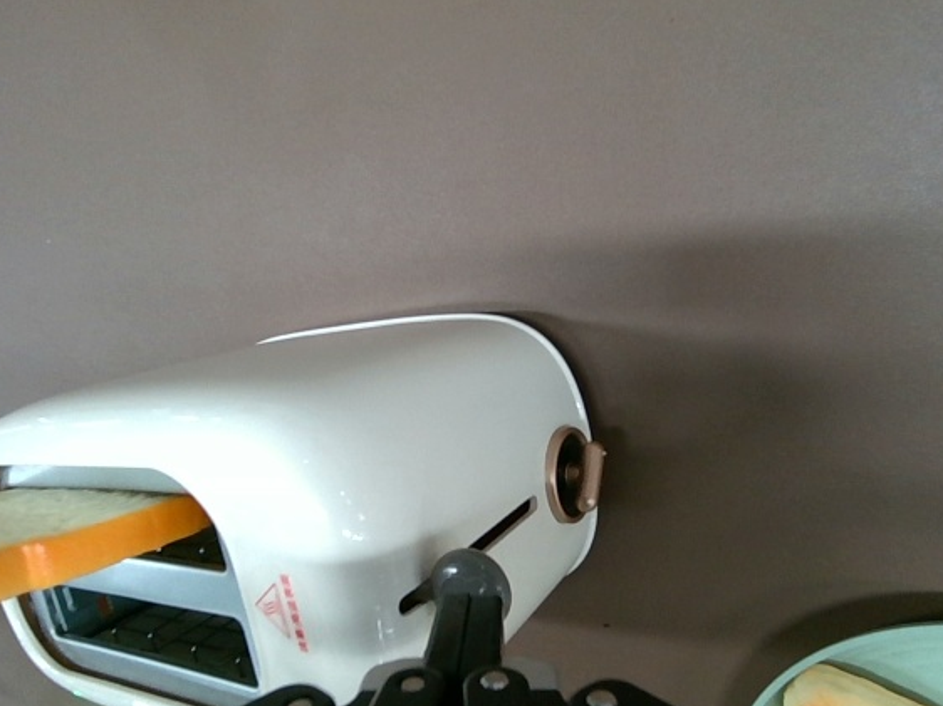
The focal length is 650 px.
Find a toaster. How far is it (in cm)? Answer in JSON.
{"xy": [348, 455], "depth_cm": 18.2}
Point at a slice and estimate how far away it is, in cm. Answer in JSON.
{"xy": [37, 537], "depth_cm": 18.1}
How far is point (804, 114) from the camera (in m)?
0.234
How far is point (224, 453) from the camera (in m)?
0.182
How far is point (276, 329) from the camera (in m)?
0.387
